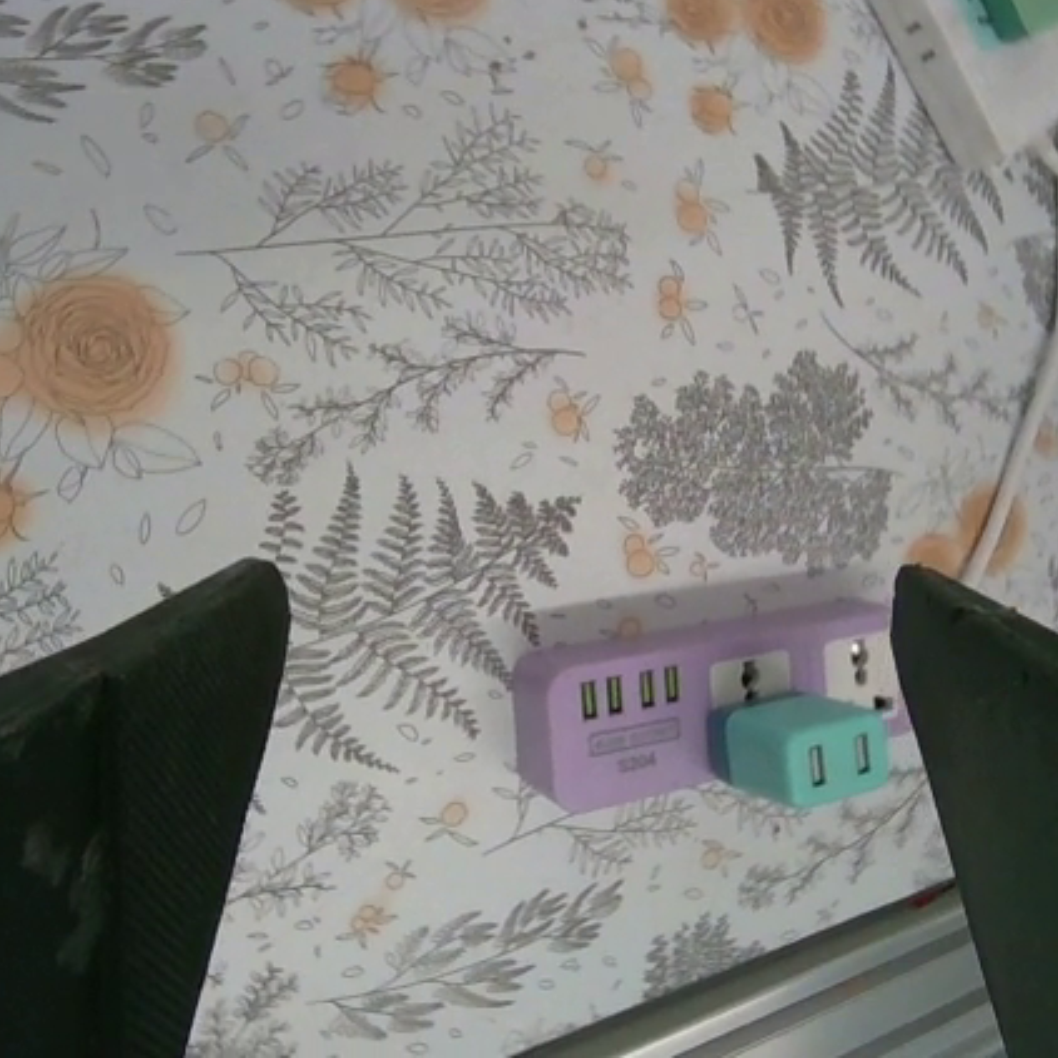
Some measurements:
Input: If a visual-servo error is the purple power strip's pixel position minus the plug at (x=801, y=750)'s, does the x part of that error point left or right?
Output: Left
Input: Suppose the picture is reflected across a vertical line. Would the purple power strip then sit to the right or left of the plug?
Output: Right
